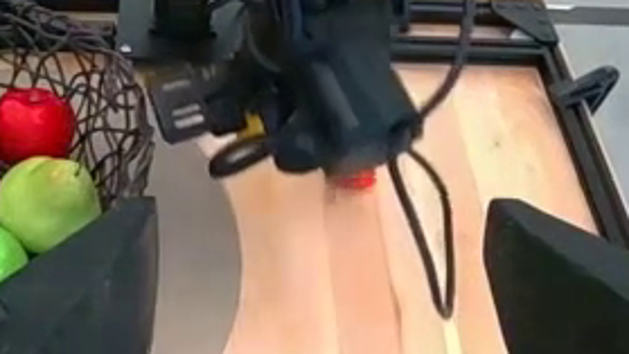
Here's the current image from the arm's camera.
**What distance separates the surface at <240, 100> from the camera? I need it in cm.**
48.8

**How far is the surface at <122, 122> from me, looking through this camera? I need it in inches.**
23.7

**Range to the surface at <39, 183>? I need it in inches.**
19.8

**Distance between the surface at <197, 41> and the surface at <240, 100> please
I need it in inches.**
8.4

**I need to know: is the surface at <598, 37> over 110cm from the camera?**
yes

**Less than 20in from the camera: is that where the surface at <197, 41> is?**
no

